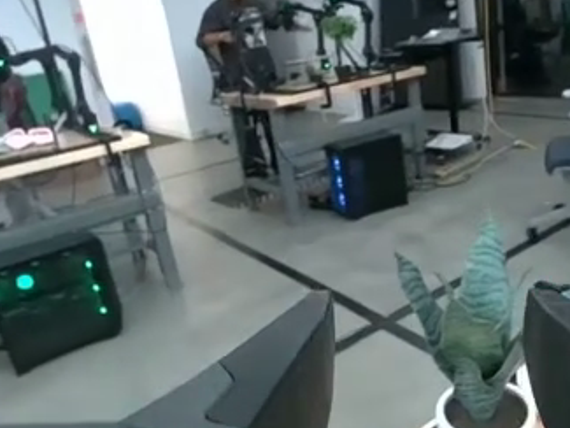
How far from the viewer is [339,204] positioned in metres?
3.614

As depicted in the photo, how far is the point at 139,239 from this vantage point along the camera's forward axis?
126.39 inches

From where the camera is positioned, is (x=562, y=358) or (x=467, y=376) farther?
(x=467, y=376)

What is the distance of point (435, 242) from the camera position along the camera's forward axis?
307.0cm

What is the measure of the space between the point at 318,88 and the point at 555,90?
9.293 feet

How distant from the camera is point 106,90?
5.850 m

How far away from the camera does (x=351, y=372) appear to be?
6.966 ft

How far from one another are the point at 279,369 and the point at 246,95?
143.04 inches

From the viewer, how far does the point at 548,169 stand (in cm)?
264.2

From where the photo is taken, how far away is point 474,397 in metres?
0.492

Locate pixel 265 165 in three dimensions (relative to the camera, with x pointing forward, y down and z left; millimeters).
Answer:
(3832, -320, 110)

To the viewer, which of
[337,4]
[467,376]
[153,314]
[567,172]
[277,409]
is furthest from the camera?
[337,4]

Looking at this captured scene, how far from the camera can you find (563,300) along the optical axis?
93 mm

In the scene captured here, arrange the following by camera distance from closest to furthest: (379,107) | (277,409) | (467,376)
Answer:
(277,409) < (467,376) < (379,107)

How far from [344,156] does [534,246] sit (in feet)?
4.060

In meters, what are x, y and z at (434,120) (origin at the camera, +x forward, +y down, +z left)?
(4.990, -0.847, -1.350)

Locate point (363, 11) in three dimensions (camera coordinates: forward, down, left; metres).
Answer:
(3.703, -1.334, -0.527)

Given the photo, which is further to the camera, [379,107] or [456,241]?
[379,107]

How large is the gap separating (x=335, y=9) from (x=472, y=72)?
1.797 meters

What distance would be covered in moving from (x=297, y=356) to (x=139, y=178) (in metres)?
2.967

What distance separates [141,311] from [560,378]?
298.8cm

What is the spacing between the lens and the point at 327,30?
3.597 metres

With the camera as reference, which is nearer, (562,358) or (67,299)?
(562,358)
